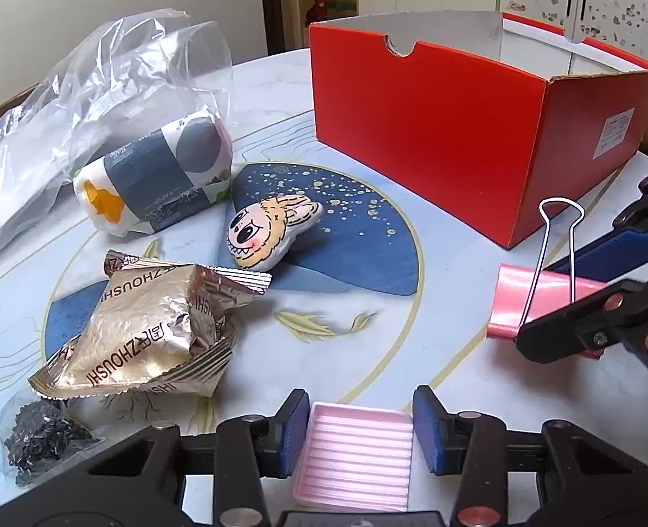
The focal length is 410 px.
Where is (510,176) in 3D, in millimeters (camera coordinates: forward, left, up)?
(209, -104, 51)

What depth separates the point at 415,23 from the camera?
346mm

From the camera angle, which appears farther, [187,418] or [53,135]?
[53,135]

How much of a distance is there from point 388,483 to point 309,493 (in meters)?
0.029

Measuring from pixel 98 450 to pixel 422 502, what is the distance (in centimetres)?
13.6

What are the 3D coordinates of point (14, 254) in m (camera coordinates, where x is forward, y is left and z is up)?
(0.287, 0.279, 0.016)

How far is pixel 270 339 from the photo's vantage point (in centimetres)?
19.9

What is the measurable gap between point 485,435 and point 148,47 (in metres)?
0.368

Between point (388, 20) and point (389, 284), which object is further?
point (388, 20)

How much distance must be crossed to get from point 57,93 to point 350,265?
1.261 ft

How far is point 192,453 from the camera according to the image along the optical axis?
0.089m

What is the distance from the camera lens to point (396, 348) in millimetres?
189

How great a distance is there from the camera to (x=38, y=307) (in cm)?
23.3

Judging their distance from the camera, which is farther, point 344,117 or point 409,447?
point 344,117

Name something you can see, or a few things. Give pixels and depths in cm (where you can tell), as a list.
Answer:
- open red box (447, 119): 22.9 cm
- cartoon rabbit plush (268, 230): 21.9 cm
- clip (539, 304)
- tissue pack (159, 179): 25.0 cm
- gold foil packet (148, 331): 15.0 cm
- small pink ridged tray (357, 456): 13.8 cm

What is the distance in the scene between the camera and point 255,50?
1282 mm

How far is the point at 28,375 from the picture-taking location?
0.627 ft

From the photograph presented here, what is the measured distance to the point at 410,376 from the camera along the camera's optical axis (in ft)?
0.578
